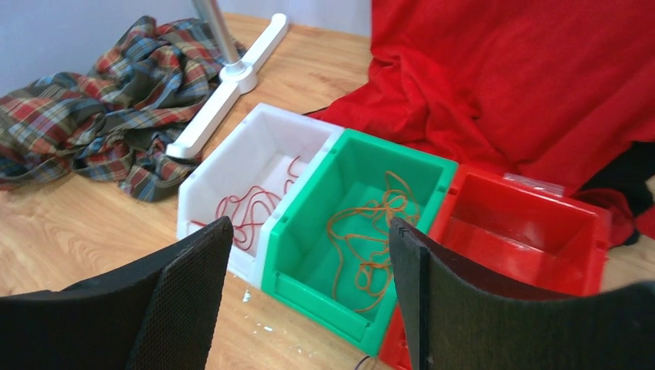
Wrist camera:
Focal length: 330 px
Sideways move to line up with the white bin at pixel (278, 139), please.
Left: 5.4 centimetres.

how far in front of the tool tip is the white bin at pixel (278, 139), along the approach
About 24.0 centimetres.

